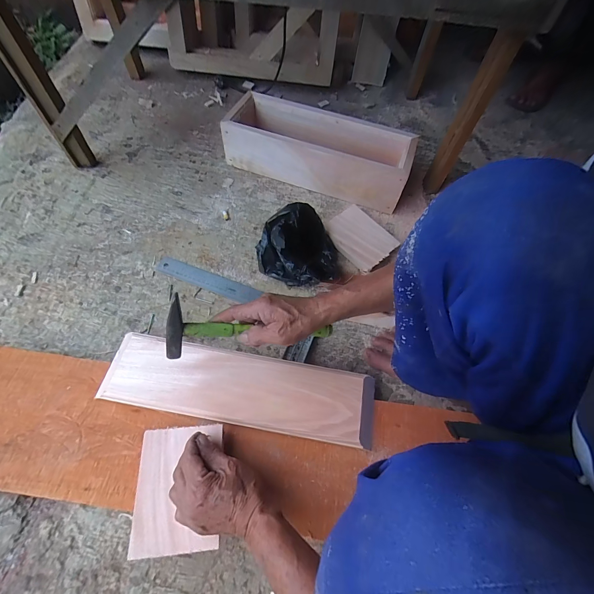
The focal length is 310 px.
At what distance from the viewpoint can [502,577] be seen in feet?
0.361

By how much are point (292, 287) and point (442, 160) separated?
46.5cm

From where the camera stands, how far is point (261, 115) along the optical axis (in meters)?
0.756

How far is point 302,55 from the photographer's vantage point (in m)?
0.866

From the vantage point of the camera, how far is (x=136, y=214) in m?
0.693

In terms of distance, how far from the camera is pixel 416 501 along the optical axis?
0.134m

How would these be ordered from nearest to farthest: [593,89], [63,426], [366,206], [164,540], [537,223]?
1. [537,223]
2. [164,540]
3. [63,426]
4. [366,206]
5. [593,89]

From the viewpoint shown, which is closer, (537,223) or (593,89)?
(537,223)

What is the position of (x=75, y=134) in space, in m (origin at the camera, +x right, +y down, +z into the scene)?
(-0.492, -0.361, 0.682)

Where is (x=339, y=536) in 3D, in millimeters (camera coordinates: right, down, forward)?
(21, 121, 156)

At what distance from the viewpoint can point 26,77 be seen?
0.576 metres

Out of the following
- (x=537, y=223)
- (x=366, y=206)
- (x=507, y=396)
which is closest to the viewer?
(x=537, y=223)

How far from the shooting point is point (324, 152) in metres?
0.665

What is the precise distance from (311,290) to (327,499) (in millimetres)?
360

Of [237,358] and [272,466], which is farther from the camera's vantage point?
[237,358]

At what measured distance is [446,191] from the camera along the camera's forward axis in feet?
0.785

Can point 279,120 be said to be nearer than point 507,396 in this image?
No

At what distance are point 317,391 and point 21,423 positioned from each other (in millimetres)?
448

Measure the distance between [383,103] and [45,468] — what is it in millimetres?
1182

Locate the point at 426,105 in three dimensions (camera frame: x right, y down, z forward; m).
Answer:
(0.410, -0.609, 0.978)

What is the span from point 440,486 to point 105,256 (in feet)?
2.309

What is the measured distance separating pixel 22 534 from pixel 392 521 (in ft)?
1.865

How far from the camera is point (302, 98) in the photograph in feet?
3.200
